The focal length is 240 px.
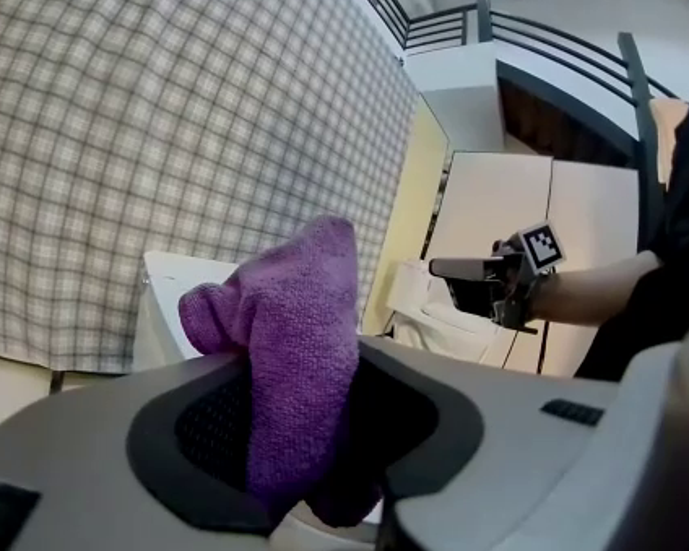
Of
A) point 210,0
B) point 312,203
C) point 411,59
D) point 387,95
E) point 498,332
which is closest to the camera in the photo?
point 210,0

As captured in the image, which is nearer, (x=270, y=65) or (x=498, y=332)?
(x=270, y=65)

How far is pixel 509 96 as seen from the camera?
2103mm

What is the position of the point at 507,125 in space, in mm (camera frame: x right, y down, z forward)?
(2284, -1850, 2679)

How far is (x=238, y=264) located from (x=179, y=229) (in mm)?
238

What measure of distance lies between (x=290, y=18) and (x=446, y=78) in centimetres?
216.8

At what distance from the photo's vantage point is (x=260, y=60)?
56.5cm

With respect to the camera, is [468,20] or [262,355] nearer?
[262,355]

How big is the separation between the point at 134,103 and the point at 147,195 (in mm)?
252

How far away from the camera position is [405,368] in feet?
0.30

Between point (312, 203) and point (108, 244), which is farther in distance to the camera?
point (312, 203)

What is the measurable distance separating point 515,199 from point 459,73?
1408mm

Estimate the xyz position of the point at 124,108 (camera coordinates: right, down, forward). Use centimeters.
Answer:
(-53.5, -39.3, 36.0)

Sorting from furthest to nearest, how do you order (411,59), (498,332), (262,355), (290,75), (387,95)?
(411,59)
(498,332)
(387,95)
(290,75)
(262,355)

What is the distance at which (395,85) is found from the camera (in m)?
1.17

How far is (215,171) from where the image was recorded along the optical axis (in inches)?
24.03

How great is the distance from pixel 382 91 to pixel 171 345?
4.668 feet

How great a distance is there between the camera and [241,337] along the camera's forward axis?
9.7 centimetres

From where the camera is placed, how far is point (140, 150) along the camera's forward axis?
0.43 m

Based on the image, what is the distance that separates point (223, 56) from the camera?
47.8 cm

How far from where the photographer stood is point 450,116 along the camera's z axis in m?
2.37

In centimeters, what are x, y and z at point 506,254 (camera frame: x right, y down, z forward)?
(22.5, -2.1, 32.2)

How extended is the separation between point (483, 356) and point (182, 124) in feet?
7.11
